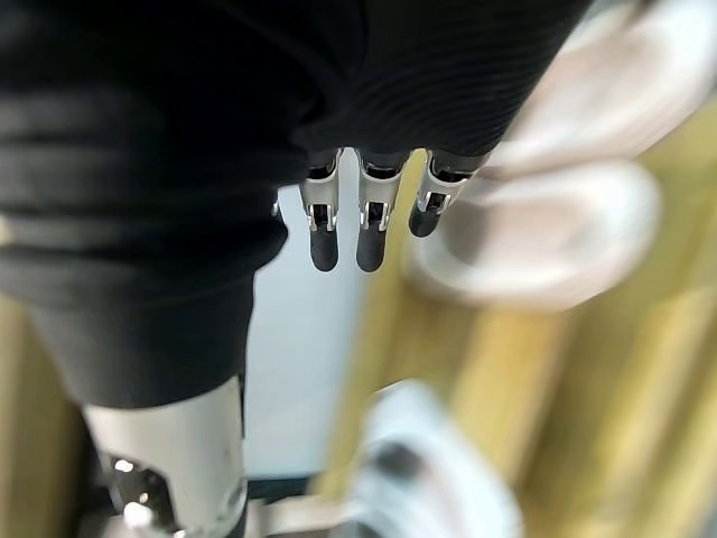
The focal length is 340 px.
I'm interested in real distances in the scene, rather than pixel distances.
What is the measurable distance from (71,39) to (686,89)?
27.4cm

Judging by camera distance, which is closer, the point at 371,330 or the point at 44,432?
the point at 44,432

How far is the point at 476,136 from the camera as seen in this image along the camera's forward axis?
0.067 m

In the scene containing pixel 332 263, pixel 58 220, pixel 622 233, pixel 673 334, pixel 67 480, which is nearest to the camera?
pixel 58 220

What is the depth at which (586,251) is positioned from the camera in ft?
0.717

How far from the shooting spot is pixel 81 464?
0.881ft

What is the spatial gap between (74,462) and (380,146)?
32.6cm

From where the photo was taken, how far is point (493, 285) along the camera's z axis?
0.948ft

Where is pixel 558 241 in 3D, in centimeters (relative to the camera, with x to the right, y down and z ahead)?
(14.8, -2.8, 23.9)

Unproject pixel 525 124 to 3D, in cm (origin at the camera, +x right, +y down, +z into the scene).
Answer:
(14.5, -12.9, 27.8)

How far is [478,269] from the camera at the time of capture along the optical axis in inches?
11.98

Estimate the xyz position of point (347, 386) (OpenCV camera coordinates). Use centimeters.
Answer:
(-0.2, 14.0, 45.7)

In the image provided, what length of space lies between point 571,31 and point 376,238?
0.340 ft

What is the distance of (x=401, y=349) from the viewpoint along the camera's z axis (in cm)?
46.5

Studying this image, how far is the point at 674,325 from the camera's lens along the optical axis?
320mm

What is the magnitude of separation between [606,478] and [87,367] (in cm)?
47.8

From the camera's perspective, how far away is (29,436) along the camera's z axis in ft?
0.641

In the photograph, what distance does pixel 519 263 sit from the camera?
0.886 feet

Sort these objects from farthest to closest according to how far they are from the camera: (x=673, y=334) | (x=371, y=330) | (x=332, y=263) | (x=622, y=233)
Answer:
(x=371, y=330) > (x=673, y=334) > (x=622, y=233) > (x=332, y=263)

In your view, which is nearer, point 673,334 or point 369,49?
point 369,49

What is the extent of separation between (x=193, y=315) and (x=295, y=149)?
0.092 ft

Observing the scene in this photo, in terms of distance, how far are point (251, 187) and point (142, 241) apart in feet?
0.049

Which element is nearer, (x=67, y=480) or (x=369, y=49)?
(x=369, y=49)
